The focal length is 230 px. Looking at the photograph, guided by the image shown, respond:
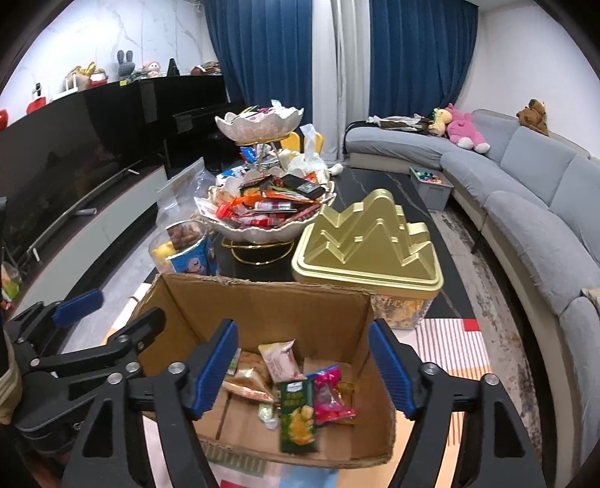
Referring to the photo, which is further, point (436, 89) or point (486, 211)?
point (436, 89)

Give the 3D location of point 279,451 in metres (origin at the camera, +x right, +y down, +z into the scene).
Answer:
(-0.028, 0.219, 0.195)

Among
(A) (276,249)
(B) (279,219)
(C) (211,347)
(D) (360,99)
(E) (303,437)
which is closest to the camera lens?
(C) (211,347)

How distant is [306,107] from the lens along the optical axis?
1995 mm

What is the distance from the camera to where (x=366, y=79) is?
1.773 meters

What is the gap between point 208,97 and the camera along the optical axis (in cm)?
181.0

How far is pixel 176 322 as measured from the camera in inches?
9.79

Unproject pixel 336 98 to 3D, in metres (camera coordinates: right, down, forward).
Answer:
(0.324, -1.585, 1.889)

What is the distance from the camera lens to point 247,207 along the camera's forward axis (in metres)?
0.417

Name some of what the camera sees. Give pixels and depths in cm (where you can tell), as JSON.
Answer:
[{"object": "dark green cracker packet", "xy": [296, 413], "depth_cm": 19.7}, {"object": "grey sofa", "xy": [543, 195]}]

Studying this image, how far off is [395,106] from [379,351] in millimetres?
2592

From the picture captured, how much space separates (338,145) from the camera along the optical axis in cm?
220.7

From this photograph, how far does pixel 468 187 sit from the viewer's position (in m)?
1.029

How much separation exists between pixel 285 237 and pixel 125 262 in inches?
51.12

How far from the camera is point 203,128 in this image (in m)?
1.509

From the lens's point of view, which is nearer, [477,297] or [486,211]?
[477,297]

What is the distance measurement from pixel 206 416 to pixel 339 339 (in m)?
0.195

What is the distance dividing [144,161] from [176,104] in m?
0.573
